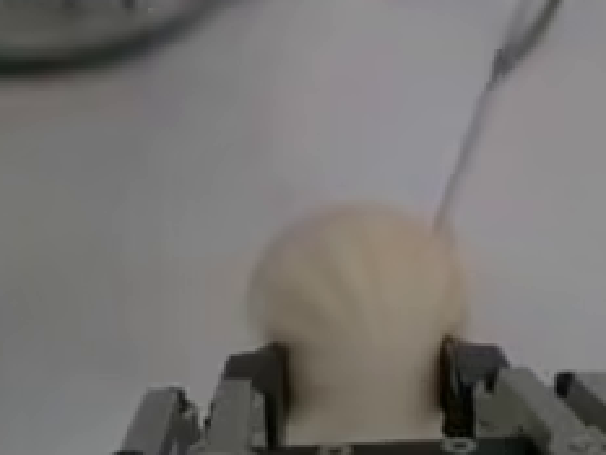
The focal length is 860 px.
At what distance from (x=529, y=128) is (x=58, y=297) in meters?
0.32

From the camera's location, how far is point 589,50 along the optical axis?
55.9cm

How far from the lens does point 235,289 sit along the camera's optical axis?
519 millimetres

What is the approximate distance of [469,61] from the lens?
24.13 inches

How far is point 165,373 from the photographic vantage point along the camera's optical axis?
49.4 cm

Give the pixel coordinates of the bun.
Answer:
(355, 300)

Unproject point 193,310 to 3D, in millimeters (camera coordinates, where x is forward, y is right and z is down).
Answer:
(504, -63, 48)

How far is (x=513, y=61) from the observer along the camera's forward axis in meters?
0.62

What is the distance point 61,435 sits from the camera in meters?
0.46

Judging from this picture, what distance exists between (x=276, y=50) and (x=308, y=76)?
0.03 meters

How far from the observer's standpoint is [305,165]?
0.55 meters

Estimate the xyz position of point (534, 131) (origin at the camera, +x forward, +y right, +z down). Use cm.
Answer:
(56.6, 15.5, -6.4)

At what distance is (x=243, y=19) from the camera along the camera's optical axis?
20.53 inches

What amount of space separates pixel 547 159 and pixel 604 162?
0.04 meters
